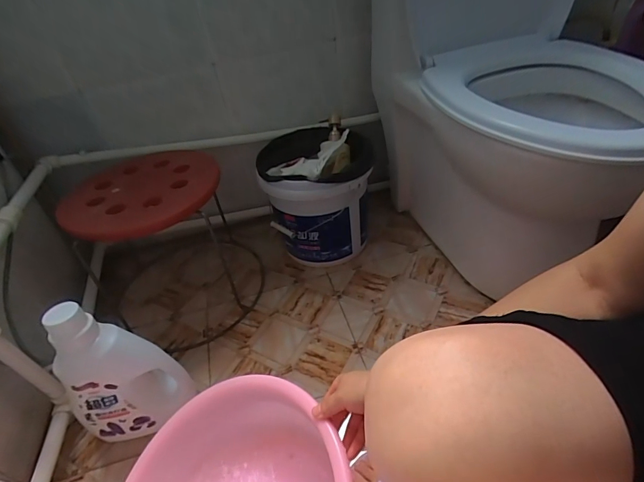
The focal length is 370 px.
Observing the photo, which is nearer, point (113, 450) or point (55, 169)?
point (113, 450)

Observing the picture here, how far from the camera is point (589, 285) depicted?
0.334 m

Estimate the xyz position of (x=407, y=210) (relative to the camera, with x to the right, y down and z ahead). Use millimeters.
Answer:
(233, -84, 1021)

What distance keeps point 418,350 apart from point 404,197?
814 mm

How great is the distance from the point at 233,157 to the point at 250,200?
142 millimetres

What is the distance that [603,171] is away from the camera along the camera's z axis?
1.596 ft

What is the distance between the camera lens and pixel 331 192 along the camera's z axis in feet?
2.529

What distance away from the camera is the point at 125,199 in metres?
0.703

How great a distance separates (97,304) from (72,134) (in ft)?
1.280

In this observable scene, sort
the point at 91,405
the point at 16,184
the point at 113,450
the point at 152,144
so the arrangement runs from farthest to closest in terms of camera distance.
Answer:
the point at 152,144 → the point at 16,184 → the point at 113,450 → the point at 91,405

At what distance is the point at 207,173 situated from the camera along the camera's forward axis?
71.3 centimetres

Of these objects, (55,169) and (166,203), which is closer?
(166,203)

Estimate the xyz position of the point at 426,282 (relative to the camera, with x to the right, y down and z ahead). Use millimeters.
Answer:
(241, 95, 864)

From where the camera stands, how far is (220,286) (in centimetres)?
92.2

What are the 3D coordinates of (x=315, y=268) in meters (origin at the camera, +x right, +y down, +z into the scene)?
(-0.017, 0.068, 0.922)

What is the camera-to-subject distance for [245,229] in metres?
1.049

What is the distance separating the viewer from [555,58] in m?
0.737

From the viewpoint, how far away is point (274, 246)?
3.240 ft

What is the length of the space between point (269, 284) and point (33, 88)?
63.1cm

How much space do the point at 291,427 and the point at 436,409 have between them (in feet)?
1.457

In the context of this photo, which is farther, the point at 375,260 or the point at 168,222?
the point at 375,260

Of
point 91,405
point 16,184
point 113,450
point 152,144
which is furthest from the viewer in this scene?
point 152,144

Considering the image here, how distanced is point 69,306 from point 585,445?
59.0 cm
